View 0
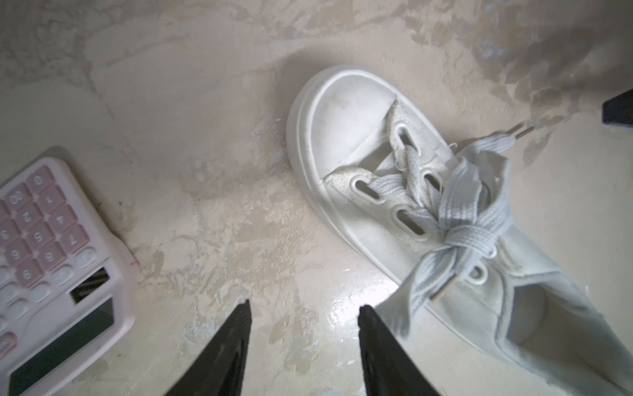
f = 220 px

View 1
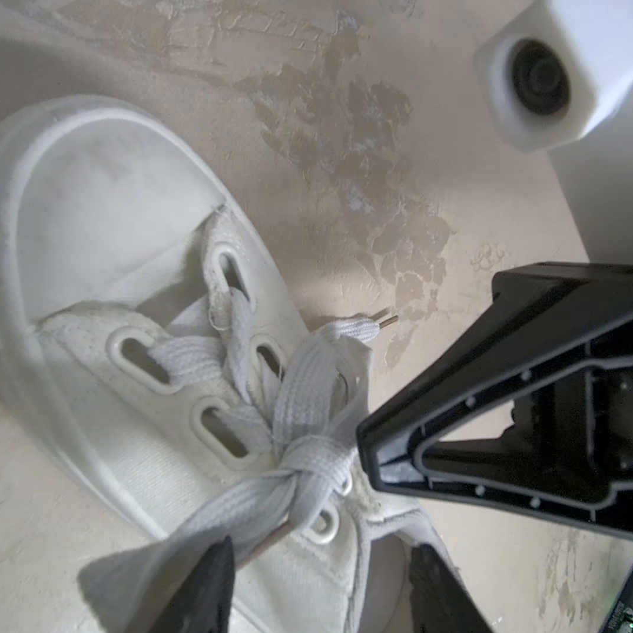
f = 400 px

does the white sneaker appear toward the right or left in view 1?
left

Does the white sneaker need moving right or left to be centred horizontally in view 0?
left

